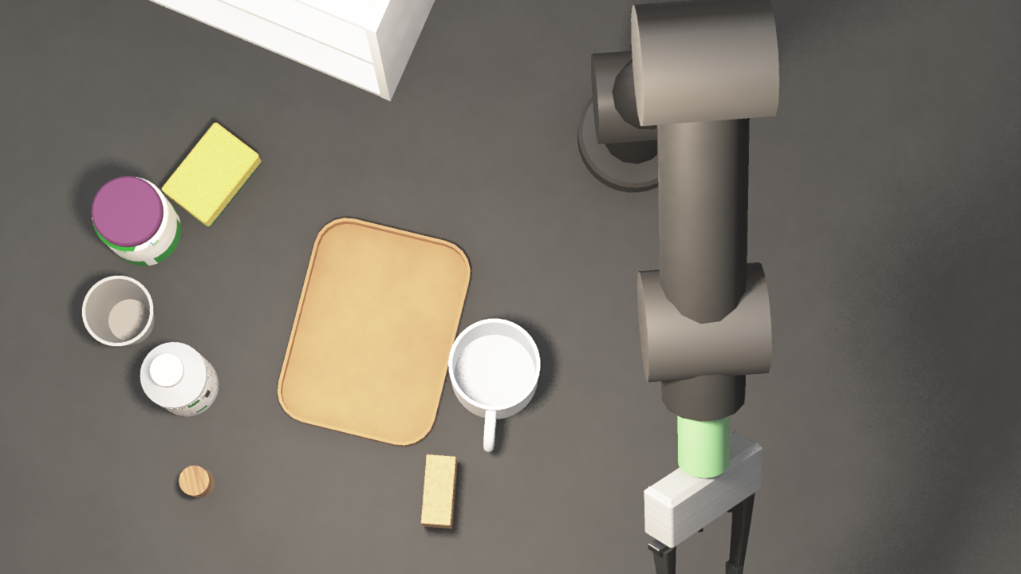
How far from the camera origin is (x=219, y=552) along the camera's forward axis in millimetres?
2238

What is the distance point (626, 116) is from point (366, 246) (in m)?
0.376

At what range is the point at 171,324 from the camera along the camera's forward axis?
227.0 cm

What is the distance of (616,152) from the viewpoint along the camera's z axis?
2.239 meters

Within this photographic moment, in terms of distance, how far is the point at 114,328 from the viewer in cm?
226.5

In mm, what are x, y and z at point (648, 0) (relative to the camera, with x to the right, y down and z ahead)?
(141, -291, 2318)

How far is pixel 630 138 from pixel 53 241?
60.5 centimetres

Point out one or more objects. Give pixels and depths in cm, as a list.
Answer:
- mug [494, 371]: 226.0 cm
- cylinder [196, 481]: 220.3 cm

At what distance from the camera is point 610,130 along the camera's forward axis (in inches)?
81.75

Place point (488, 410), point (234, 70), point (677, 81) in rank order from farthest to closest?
point (234, 70), point (488, 410), point (677, 81)

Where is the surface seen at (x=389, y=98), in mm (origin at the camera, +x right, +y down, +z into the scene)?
(-121, -189, 2291)

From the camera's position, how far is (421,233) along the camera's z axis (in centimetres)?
228.3

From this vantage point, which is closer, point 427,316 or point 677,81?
point 677,81

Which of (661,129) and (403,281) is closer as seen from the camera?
(661,129)

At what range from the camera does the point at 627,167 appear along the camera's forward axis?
7.409ft

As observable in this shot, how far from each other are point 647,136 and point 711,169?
0.498m

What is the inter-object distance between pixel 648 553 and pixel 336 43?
1.912 ft

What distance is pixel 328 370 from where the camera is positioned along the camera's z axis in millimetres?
2261
